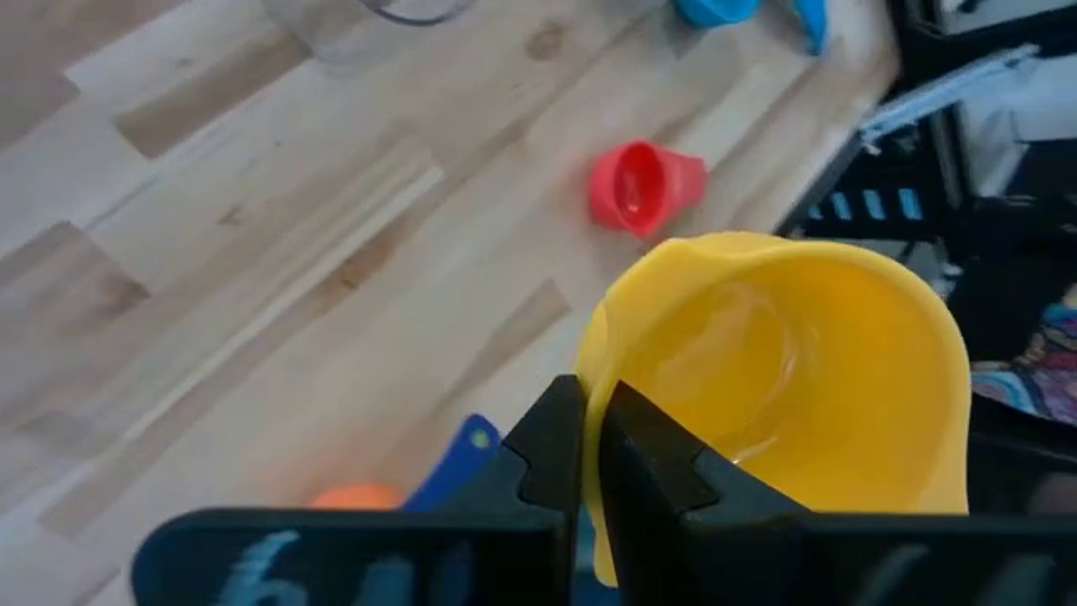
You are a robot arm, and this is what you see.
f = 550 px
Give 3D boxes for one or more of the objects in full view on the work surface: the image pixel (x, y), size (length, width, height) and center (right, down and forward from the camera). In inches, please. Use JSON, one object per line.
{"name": "orange plastic object", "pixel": [635, 187], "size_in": [4.3, 2.3, 1.4], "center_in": [3.0, -3.1, 15.2]}

